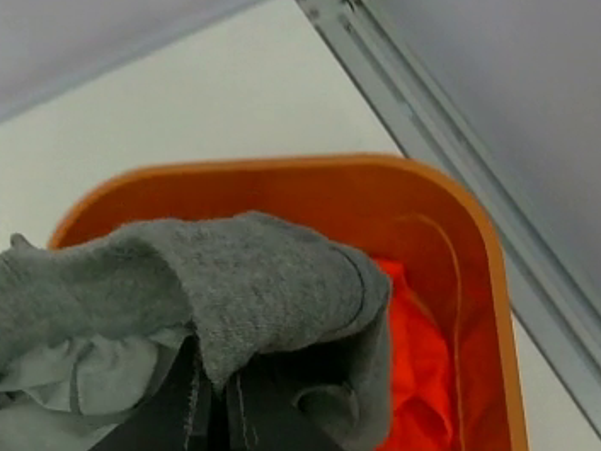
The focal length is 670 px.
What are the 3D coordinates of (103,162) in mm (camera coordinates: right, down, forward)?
(-195, -62, 644)

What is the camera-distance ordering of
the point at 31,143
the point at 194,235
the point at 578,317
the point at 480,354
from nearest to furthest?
the point at 194,235
the point at 480,354
the point at 578,317
the point at 31,143

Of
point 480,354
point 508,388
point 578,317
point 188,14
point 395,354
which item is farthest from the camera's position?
point 188,14

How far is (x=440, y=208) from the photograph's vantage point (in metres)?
0.419

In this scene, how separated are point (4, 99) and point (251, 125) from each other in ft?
0.892

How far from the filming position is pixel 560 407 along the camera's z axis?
502 millimetres

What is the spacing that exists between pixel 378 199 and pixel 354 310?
29.5 cm

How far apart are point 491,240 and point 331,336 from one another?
255 millimetres

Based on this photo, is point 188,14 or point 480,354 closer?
point 480,354

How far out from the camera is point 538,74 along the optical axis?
530 mm

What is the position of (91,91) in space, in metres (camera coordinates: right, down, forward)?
(-0.220, -0.141, 0.691)

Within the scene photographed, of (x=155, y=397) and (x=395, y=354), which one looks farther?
(x=395, y=354)

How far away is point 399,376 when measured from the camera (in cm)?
44.5

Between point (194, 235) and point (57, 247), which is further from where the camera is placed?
point (57, 247)

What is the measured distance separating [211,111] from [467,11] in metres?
0.248

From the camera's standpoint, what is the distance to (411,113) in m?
0.662

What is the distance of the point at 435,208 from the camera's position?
424 millimetres

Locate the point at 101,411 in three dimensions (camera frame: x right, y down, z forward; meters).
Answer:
(-0.046, 0.043, 0.149)

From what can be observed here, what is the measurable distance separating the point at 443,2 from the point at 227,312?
54.8cm

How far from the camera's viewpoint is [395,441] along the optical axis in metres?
0.437

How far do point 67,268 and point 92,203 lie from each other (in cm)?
28.7

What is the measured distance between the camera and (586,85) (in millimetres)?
480

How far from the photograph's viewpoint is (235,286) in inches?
5.24
